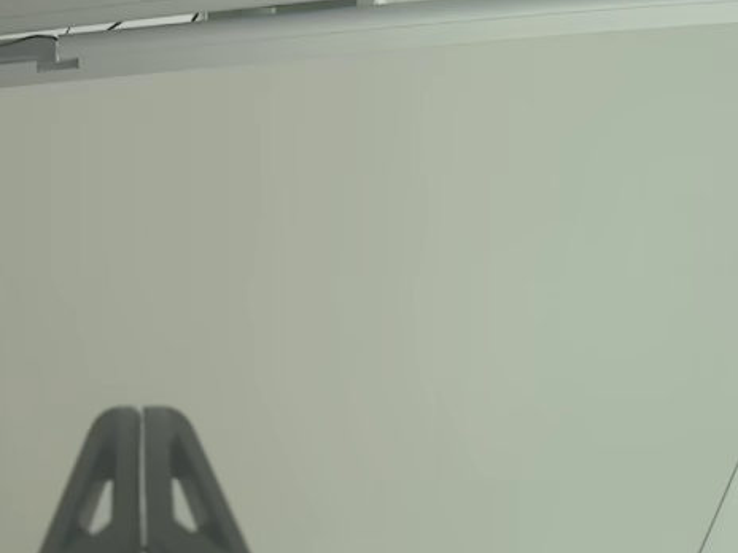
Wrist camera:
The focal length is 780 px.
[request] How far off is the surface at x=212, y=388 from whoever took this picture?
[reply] About 80 cm.
